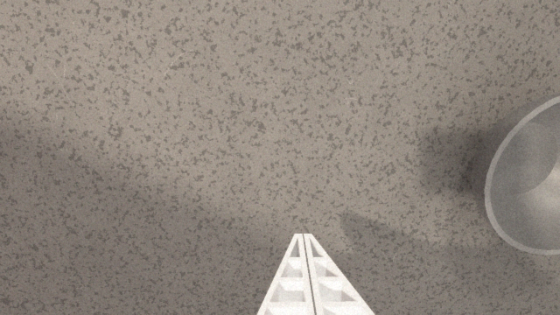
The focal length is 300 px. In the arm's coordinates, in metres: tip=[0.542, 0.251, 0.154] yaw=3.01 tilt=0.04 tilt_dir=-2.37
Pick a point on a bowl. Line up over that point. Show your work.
Bowl: pixel (522, 177)
Spot straight below the gripper: (291, 184)
Error right in the picture ≈ 0.141 m
Error up in the picture ≈ 0.004 m
Picture right, in the arm's axes = (cos(yaw), sin(yaw)) = (cos(3.01), sin(3.01)) = (-0.991, 0.131)
Picture up, in the arm's axes = (-sin(yaw), cos(yaw)) = (-0.131, -0.991)
Move = error right * picture right + error up * picture up = 0.141 * (-0.991, 0.131) + 0.004 * (-0.131, -0.991) = (-0.140, 0.015) m
Goal = tip + move = (0.542, 0.251) + (-0.140, 0.015) = (0.402, 0.266) m
Length of the move = sqrt((-0.140)^2 + 0.015^2) = 0.141 m
Lined up to begin with (within 0.02 m)? 0.141 >= 0.02, so no
